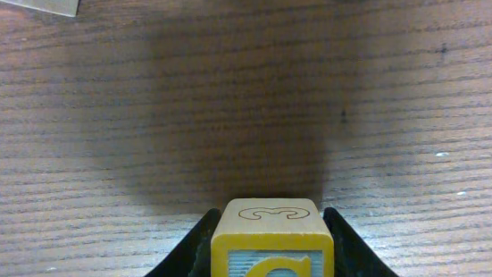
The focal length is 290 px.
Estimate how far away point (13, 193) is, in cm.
9.7
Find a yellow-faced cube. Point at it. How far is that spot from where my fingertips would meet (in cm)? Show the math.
Where the fingertips would meet: at (264, 226), depth: about 9.5 cm
Yellow-faced cube: at (271, 239), depth: about 7.0 cm
Ahead = object depth - fingertip depth = 7.0 - 9.5 = -2.5 cm
Right of the fingertips: about 0.2 cm
Down from the fingertips: about -0.6 cm
Distance = sqrt(ahead^2 + right^2 + down^2) = sqrt((-2.5)^2 + 0.2^2 + (-0.6)^2) = 2.6 cm
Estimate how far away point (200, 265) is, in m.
0.07
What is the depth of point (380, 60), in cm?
9.3
